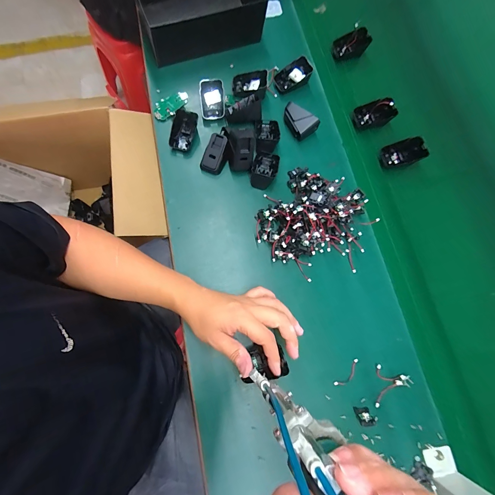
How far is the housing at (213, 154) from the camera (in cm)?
49.9
